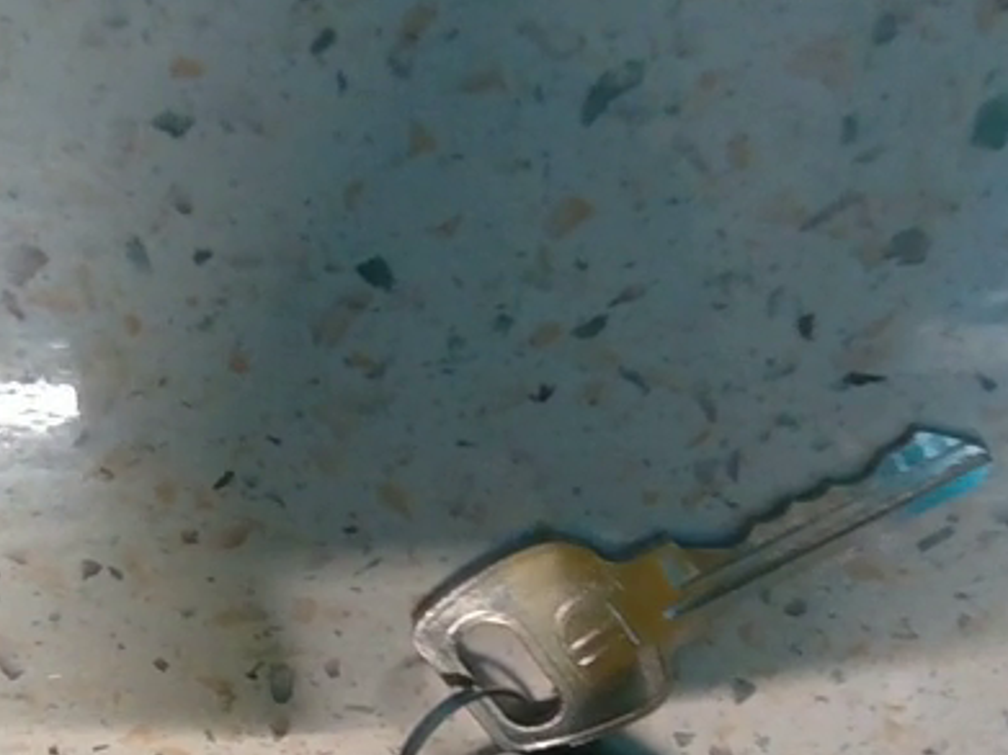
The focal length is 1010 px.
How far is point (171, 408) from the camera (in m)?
0.079
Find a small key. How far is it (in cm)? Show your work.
Pixel: (604, 624)
Edges: (477, 680), (985, 454)
Span in pixels = √((985 − 477)² + (680 − 454)²) = 556 px
Physical span ≈ 4.9 cm
Distance = focal length × physical span ÷ span in pixels = 1010 × 4.9 ÷ 556 = 8.9 cm
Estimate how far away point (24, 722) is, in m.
0.097
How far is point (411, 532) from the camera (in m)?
0.088
